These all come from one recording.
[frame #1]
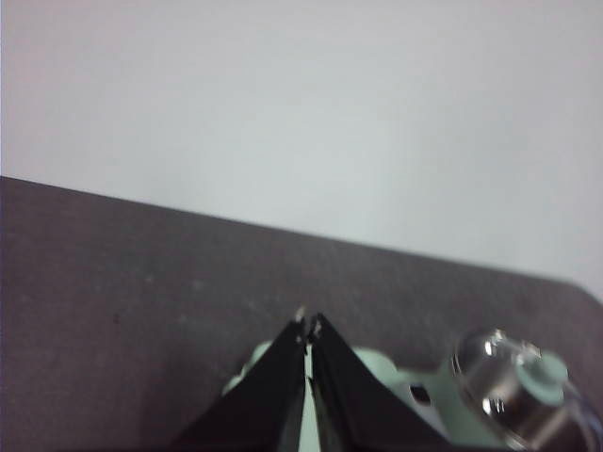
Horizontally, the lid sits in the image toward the right.
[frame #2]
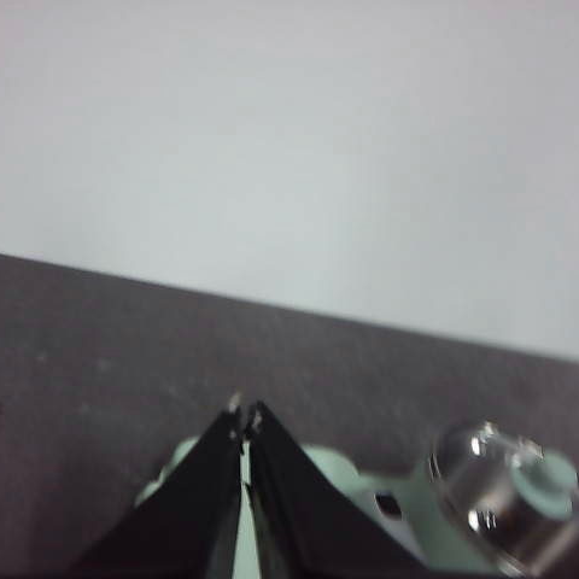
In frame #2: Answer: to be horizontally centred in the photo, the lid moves left.
